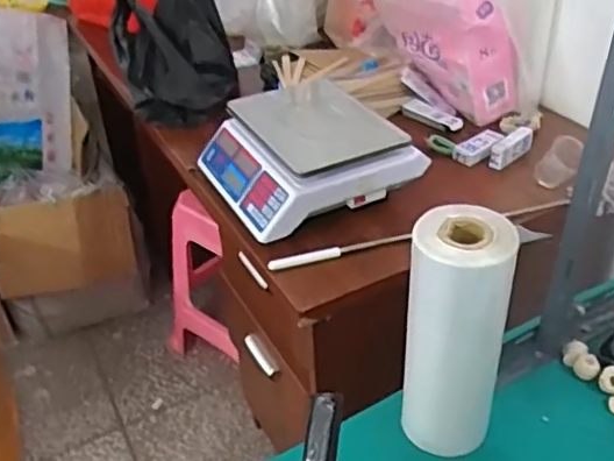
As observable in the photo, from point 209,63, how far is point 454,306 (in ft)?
3.381

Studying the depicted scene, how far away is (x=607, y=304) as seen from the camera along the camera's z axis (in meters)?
0.855

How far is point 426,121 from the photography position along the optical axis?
1315 millimetres

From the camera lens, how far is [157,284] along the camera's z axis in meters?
2.058

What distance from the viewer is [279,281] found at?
97.7cm

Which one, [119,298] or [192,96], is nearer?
[192,96]

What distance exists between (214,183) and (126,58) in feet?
1.413

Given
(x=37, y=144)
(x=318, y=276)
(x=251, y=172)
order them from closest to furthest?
1. (x=318, y=276)
2. (x=251, y=172)
3. (x=37, y=144)

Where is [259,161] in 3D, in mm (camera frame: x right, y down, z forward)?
(-73, -108, 1077)

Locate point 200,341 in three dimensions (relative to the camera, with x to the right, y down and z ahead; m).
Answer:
(-0.299, 0.312, 1.944)

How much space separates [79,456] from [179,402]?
0.273m

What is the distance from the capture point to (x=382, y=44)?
1497 mm

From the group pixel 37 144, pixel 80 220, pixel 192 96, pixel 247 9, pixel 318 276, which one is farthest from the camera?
pixel 37 144

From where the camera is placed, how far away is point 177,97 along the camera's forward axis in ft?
4.469

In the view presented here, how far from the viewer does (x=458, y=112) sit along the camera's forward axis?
1275mm

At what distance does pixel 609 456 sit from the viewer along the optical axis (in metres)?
0.684

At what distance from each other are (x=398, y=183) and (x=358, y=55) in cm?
50.5

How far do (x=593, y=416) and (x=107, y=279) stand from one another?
1.418m

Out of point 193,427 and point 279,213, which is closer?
point 279,213

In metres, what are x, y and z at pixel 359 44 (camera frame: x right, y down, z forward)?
(0.116, -0.407, 1.506)

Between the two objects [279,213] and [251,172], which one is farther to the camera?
[251,172]

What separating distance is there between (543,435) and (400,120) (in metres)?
0.758

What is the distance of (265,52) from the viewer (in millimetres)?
1566
